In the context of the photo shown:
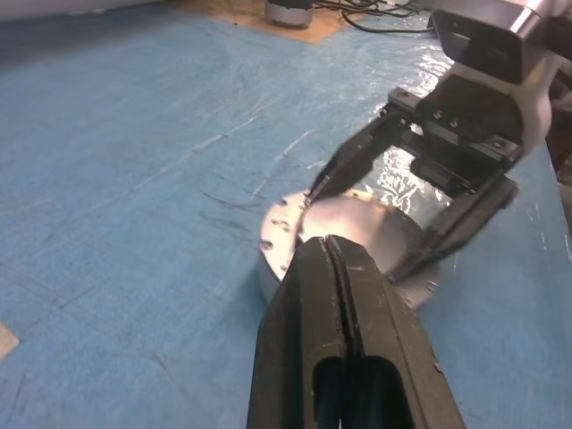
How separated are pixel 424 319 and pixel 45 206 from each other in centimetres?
24.6

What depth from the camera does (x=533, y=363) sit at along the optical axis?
0.577 feet

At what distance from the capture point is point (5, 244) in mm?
203

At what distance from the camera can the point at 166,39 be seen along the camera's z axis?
1.703ft

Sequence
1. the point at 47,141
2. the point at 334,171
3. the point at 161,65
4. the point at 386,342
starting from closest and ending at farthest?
the point at 386,342, the point at 334,171, the point at 47,141, the point at 161,65

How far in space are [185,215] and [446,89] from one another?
172mm

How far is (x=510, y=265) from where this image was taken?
8.96 inches

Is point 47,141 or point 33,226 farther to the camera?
point 47,141

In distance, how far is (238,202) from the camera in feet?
0.823

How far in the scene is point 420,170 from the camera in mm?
213

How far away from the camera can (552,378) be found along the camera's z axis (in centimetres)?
17.1

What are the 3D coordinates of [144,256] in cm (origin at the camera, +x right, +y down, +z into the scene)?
(-8.4, 2.3, 20.4)

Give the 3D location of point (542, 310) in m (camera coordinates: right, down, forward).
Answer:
(0.146, 0.054, 0.203)

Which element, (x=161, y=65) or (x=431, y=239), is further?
(x=161, y=65)

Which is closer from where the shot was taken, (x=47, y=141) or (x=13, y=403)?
(x=13, y=403)

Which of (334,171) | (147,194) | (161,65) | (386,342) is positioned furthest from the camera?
(161,65)

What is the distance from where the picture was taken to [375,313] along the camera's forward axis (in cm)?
6.7

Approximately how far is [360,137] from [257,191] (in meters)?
0.093

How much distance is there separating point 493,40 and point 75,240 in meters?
0.240

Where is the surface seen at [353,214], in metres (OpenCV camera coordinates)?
(0.035, -0.001, 0.191)

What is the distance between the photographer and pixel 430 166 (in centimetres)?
20.6

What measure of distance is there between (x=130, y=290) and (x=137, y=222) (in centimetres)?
5.2

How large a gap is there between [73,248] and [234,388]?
128mm
